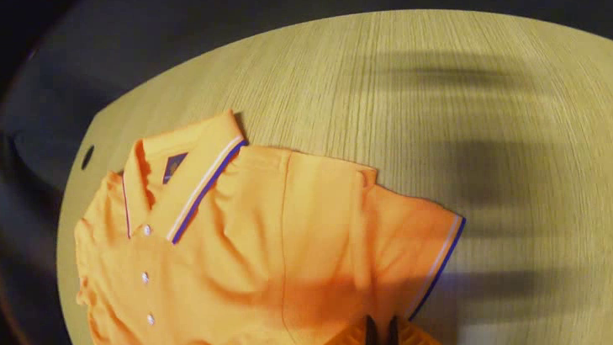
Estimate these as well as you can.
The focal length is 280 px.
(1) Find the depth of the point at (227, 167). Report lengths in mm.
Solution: The point at (227, 167) sits about 204mm away.
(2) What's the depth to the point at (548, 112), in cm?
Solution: Roughly 12.5cm.
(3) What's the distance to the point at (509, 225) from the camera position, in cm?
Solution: Its depth is about 11.1cm.
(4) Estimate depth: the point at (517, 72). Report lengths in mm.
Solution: About 146mm from the camera.
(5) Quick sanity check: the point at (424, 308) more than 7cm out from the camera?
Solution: Yep.
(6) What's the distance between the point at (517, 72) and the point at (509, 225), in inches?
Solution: Looks like 5.3in.
